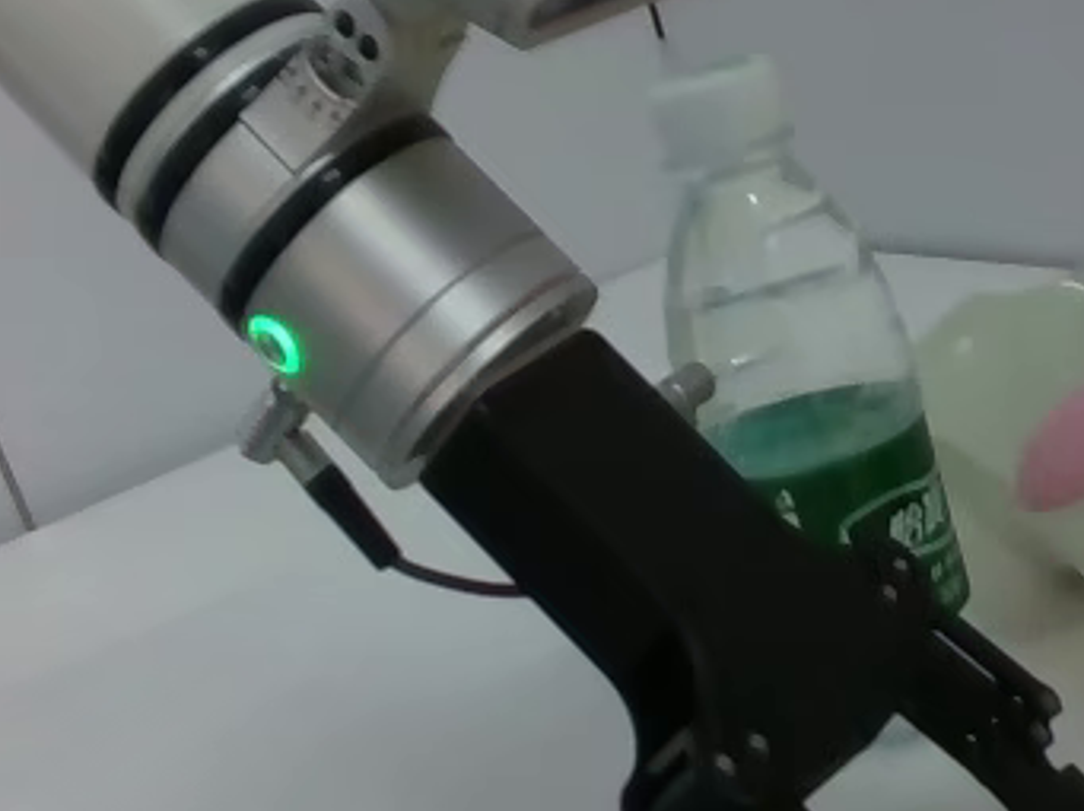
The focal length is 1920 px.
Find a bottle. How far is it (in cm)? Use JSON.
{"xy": [780, 300], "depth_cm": 45.9}
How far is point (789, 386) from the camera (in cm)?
46.0
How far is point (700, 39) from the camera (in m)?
1.01
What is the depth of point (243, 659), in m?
0.68
